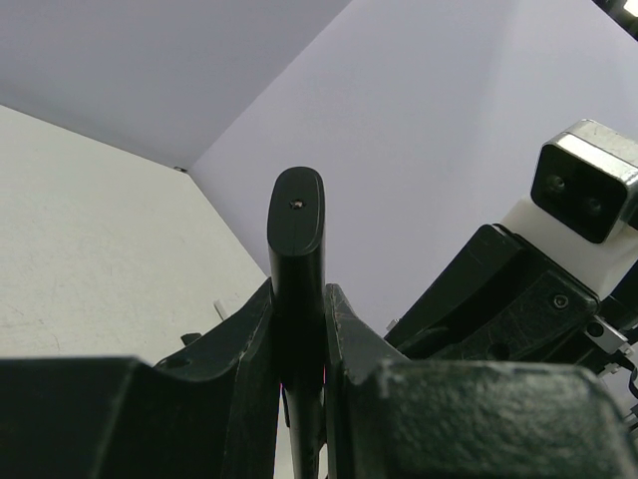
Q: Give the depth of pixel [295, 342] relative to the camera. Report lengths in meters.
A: 0.107 meters.
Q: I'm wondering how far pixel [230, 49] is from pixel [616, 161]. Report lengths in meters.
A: 0.826 meters.
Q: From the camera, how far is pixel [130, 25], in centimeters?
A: 64.8 centimeters.
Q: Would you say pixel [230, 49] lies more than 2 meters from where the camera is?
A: No.
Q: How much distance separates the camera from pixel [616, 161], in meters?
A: 0.158 meters.
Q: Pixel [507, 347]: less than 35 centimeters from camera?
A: Yes.
